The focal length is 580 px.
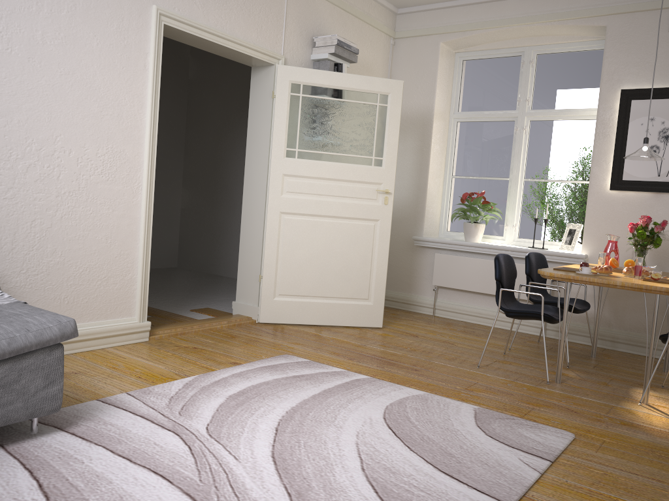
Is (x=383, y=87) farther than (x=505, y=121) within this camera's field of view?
No

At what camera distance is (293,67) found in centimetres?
478

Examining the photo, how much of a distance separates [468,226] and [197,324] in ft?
9.09

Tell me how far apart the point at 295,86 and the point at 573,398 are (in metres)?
3.19

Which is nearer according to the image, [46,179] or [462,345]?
[46,179]

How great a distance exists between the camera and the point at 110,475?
6.88 feet

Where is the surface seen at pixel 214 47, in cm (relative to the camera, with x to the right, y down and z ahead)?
(-109, -155, 441)

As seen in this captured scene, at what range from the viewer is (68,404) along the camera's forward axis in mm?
2767

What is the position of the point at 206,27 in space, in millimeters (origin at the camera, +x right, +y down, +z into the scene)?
(-1089, -1612, 4157)

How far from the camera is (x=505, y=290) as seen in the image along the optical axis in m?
4.00

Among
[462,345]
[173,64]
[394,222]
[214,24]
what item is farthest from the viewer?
[173,64]

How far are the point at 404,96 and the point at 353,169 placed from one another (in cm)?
168

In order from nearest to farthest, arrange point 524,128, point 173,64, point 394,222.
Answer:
point 524,128, point 394,222, point 173,64

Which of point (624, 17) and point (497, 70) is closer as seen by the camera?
point (624, 17)

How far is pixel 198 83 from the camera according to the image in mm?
8058

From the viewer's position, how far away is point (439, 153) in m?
6.20

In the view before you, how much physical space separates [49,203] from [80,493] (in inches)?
79.5

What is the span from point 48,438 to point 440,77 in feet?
16.3

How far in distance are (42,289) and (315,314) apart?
2199mm

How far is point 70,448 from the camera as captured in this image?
89.9 inches

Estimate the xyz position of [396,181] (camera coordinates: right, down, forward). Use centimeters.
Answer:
(42, -76, 628)

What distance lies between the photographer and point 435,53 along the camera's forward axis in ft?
19.7

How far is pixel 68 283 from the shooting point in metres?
3.55
